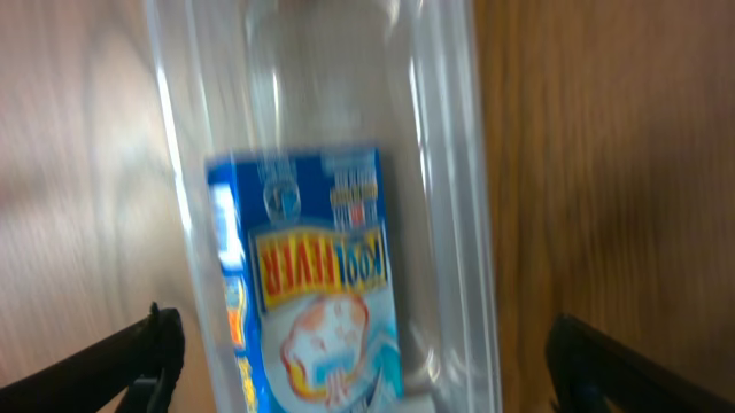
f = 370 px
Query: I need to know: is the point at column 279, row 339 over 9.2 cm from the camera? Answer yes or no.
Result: yes
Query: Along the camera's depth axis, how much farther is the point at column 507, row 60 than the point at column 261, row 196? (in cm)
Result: 5.5
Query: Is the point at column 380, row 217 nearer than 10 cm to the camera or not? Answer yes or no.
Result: no
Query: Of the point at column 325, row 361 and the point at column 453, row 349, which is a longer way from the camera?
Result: point at column 453, row 349
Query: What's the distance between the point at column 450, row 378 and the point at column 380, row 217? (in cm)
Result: 14.3
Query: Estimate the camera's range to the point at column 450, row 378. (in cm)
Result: 28.0
